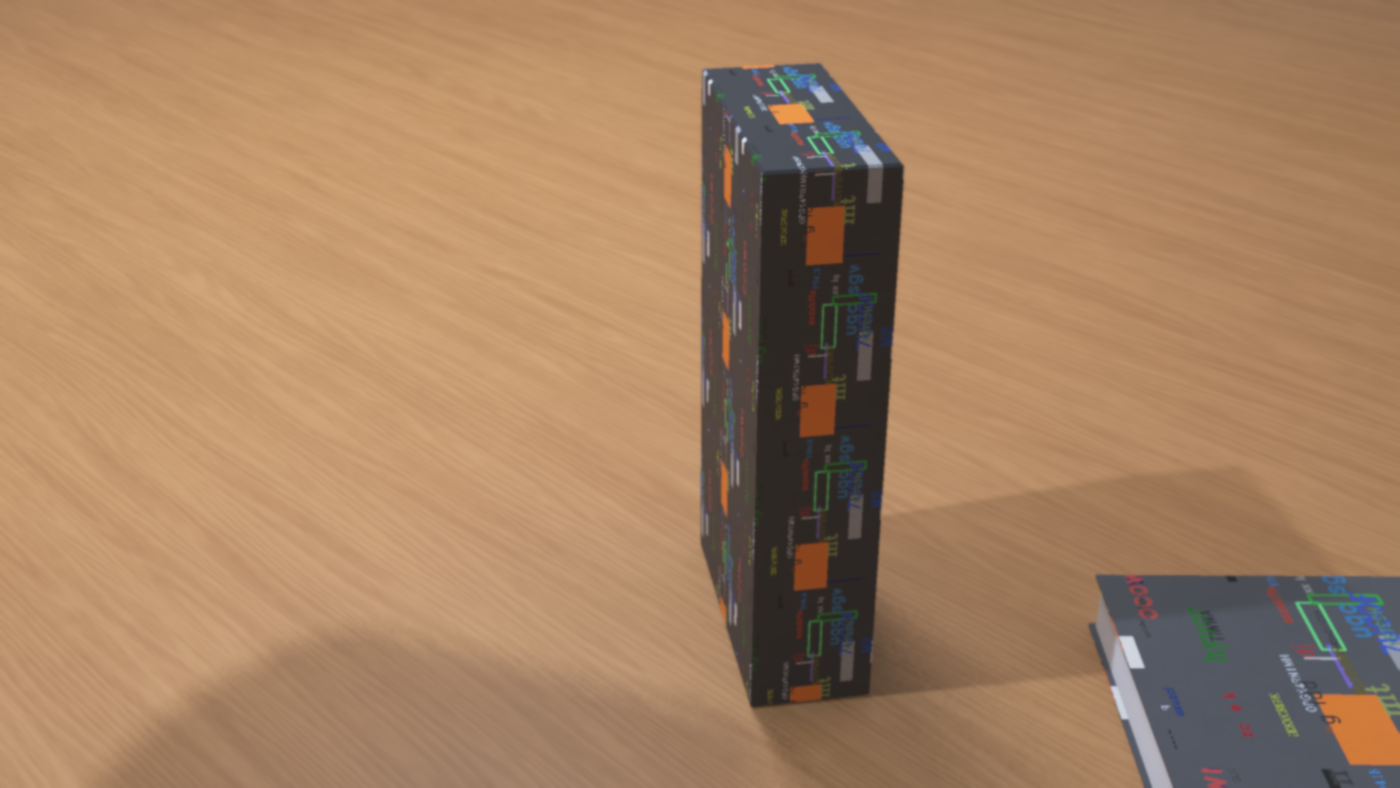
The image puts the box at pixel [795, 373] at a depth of 16.9 in.
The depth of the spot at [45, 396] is 25.9 in.
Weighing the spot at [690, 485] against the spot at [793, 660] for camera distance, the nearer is the spot at [793, 660].
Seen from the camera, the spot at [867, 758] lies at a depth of 18.3 in.
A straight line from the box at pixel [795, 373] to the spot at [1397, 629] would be 8.3 in long.
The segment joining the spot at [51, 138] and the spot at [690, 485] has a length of 21.5 in.
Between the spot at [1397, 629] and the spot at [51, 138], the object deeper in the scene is the spot at [51, 138].
